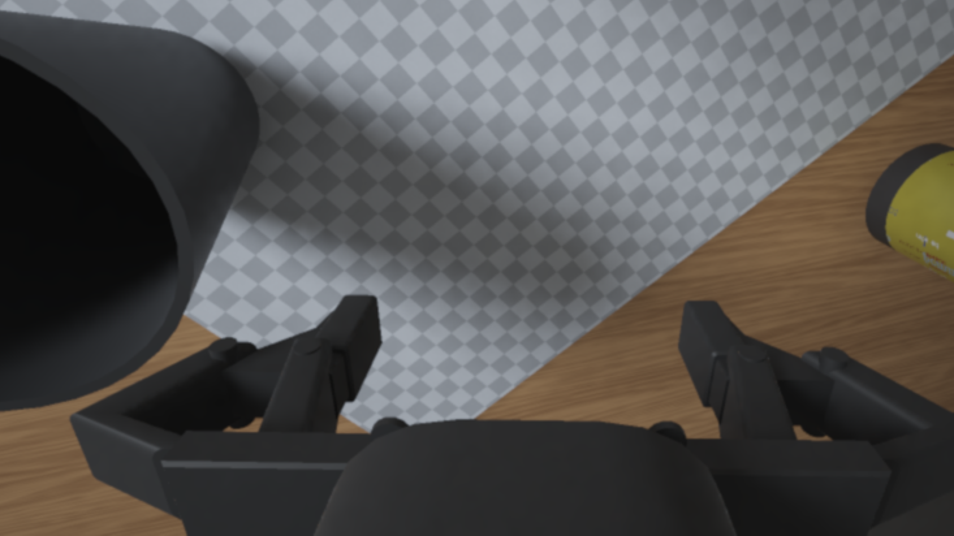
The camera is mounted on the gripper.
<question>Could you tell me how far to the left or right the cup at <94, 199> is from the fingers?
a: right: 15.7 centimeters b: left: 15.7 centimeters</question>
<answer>b</answer>
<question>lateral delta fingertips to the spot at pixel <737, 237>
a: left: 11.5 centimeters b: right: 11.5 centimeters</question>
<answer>b</answer>
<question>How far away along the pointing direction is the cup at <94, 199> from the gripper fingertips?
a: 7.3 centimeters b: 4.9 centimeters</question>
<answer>a</answer>
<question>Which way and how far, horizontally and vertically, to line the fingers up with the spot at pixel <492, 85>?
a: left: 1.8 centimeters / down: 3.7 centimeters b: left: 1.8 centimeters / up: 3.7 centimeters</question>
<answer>b</answer>
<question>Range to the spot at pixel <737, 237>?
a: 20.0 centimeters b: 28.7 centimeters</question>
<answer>b</answer>
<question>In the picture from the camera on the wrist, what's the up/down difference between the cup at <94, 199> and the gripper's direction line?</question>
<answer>Up: 0.4 centimeters.</answer>
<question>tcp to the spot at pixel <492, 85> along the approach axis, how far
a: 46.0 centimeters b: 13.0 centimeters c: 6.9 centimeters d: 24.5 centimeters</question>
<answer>b</answer>
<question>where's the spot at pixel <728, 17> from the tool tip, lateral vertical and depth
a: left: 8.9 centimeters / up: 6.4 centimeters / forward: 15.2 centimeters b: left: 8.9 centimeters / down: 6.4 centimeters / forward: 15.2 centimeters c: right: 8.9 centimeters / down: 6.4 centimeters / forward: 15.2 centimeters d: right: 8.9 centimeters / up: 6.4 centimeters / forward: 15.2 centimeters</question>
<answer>d</answer>
